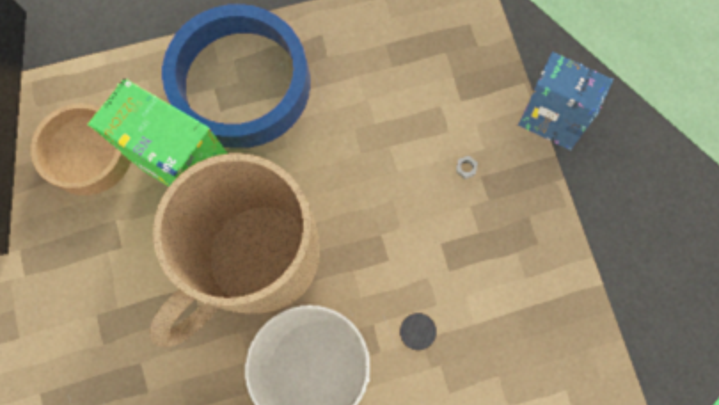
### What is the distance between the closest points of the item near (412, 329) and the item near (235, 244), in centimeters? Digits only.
6.2

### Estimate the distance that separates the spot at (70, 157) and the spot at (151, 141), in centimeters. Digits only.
11.5

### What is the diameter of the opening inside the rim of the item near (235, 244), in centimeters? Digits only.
7.3

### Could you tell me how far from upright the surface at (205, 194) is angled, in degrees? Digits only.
2

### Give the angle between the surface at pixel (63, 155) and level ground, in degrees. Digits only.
0

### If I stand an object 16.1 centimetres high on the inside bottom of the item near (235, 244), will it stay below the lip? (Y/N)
N.

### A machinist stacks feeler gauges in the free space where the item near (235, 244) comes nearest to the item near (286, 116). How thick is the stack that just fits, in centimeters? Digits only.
3.7

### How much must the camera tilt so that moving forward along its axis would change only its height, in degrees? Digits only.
15

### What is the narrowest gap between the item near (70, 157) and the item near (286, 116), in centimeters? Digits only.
3.5

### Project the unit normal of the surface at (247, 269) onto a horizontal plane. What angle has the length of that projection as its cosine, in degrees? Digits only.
90

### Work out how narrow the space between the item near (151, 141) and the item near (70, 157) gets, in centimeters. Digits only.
0.9

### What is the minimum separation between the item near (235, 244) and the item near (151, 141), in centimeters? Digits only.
0.3

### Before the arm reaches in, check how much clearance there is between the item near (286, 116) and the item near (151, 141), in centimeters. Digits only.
0.7

